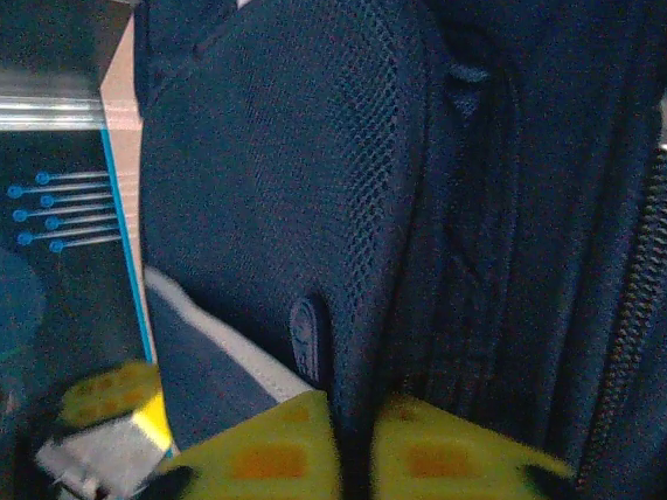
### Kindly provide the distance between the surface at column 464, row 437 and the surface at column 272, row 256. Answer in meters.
~0.071 m

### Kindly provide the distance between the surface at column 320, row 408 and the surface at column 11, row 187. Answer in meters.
~0.812 m

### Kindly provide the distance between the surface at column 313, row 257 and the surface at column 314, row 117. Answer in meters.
~0.032 m

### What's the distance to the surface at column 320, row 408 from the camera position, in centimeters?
~8.2 cm

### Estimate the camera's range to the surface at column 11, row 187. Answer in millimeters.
~714 mm

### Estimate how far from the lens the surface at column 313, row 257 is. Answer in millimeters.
~104 mm

